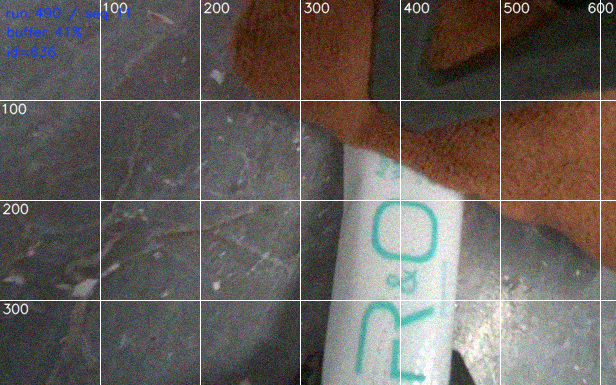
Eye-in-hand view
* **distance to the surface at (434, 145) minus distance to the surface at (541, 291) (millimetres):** -24
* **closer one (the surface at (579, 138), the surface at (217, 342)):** surface at (579, 138)
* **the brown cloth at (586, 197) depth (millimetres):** 72
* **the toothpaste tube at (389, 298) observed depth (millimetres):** 78
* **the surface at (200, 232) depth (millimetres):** 109
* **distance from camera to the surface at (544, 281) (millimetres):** 107
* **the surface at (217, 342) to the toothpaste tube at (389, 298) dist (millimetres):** 50
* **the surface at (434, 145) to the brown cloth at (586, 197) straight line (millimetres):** 36
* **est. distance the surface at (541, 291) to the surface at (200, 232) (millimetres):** 105
